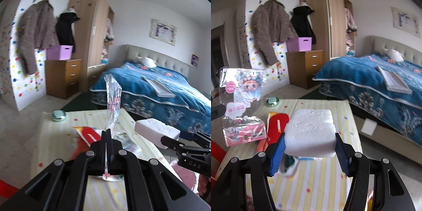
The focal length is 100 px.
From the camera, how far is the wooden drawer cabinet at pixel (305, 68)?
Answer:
About 134.6 cm.
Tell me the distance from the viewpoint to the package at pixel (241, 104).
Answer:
About 13.5 cm.
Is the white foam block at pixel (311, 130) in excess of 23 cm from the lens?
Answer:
No.
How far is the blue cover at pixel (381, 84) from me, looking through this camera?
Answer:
About 39.1 cm.
